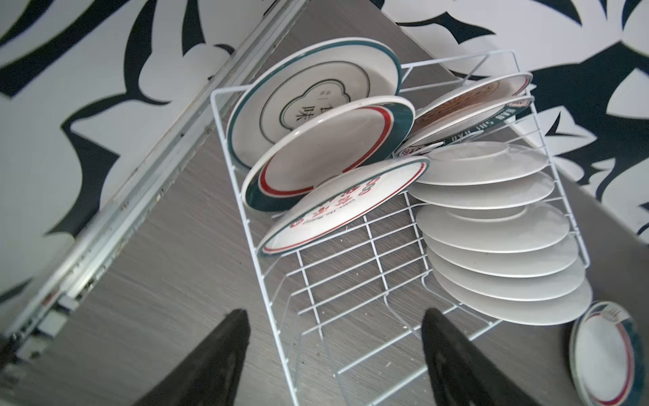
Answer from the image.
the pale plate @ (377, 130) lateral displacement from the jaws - Right: 5 centimetres.
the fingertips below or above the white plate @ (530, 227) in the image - Below.
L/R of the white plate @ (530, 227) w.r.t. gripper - Right.
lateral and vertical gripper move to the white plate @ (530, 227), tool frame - Right: 23 centimetres, down: 6 centimetres.
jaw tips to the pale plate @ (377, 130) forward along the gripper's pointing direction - 20 centimetres.
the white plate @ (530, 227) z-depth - 26 centimetres.
